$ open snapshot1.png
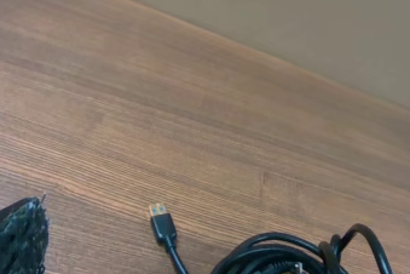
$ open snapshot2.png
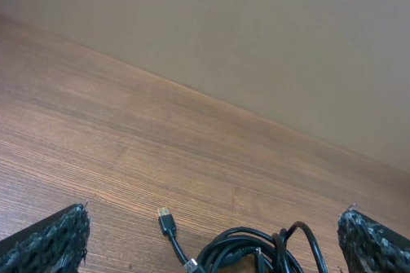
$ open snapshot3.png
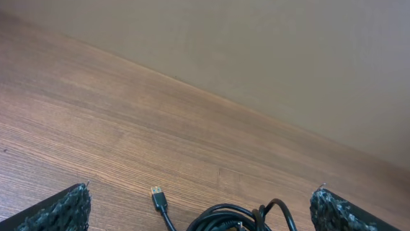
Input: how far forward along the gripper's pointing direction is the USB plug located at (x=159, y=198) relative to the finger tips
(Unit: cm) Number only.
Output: 14.0
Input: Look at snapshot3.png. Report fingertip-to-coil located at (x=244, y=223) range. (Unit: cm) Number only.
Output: 20.1
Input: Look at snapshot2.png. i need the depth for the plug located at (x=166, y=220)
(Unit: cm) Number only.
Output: 28.3
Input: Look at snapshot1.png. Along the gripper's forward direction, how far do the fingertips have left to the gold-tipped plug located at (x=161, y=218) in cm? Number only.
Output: 14.2
